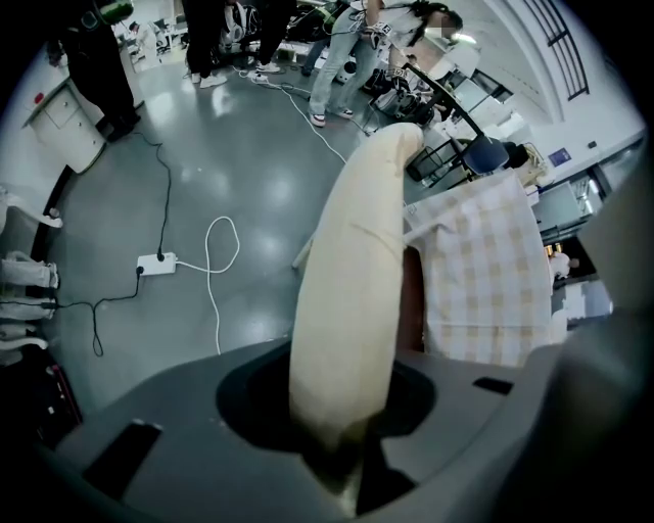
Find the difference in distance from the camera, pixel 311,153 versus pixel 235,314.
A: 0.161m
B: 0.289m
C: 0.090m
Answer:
B
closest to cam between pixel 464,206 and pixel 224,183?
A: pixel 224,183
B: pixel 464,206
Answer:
B
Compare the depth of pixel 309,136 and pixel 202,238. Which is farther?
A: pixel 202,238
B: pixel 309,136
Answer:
B
